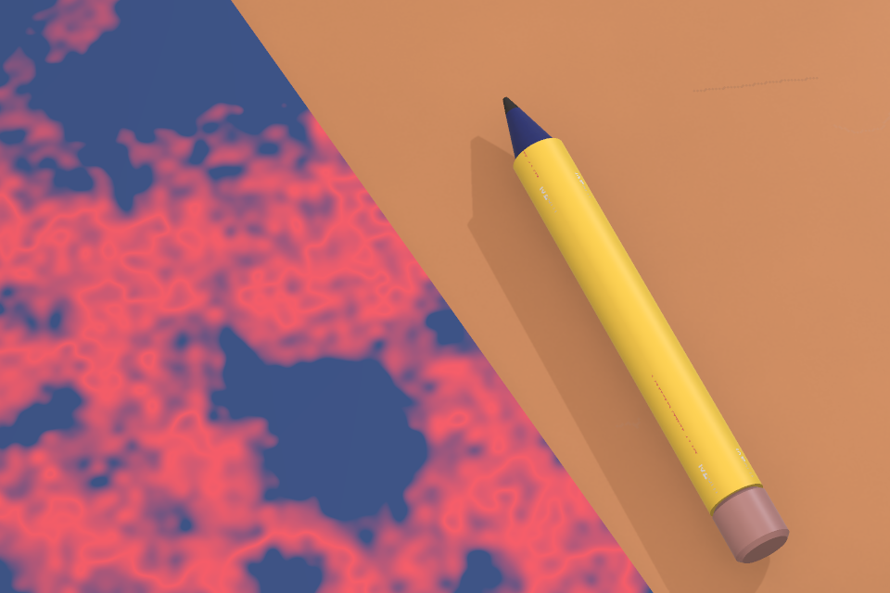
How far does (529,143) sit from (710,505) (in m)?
0.091

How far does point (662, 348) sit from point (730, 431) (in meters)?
0.022

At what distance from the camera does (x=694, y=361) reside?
1.622ft

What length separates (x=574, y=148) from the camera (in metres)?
0.519

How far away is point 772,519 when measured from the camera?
46.5cm

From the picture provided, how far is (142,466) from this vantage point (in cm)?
48.4

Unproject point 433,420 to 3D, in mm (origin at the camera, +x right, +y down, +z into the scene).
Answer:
(-2, 26, 488)

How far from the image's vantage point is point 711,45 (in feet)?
1.743

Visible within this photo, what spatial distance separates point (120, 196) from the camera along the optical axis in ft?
1.684

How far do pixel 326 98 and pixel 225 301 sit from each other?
56 mm

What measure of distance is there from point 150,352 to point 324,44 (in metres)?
0.086

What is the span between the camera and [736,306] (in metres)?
0.500

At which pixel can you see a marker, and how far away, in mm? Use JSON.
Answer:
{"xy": [645, 343], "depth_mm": 483}

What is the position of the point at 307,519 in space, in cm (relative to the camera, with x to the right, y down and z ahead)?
(-2.8, 4.6, 47.8)

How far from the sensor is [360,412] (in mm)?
489
